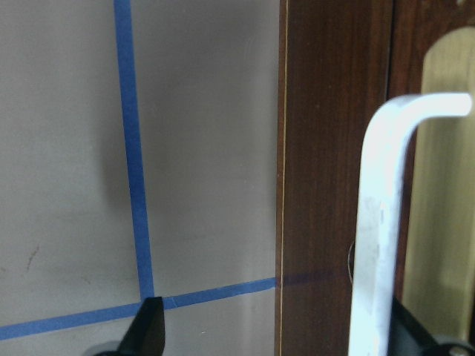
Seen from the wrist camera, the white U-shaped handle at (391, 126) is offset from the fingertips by 1.4 in right.
